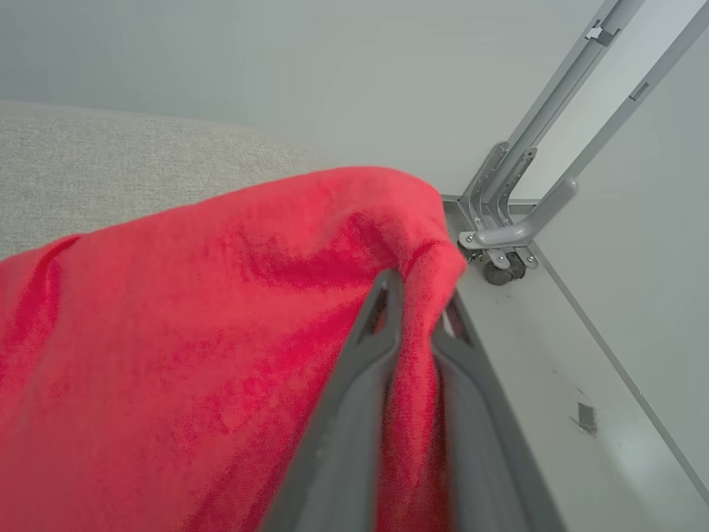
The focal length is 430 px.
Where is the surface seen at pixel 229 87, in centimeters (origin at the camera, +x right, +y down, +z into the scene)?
(-17.3, -25.1, 61.6)

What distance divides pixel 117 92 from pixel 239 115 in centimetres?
15.1

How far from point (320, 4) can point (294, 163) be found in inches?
12.64

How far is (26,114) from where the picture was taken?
30.7 cm

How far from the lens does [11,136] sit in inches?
11.22

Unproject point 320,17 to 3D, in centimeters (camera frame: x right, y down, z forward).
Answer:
(-4.4, -33.2, 56.6)

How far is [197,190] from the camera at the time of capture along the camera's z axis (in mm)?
299

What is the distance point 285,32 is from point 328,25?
5.8 centimetres

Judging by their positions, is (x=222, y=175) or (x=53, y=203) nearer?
(x=53, y=203)

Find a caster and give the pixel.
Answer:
(500, 251)

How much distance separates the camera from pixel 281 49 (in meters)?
0.590

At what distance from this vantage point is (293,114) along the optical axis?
26.36 inches

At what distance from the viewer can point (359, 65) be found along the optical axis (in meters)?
0.630

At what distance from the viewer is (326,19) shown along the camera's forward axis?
57.0 centimetres

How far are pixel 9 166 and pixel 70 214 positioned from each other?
0.053 metres

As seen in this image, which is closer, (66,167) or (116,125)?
(66,167)

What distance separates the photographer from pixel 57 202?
0.842 ft
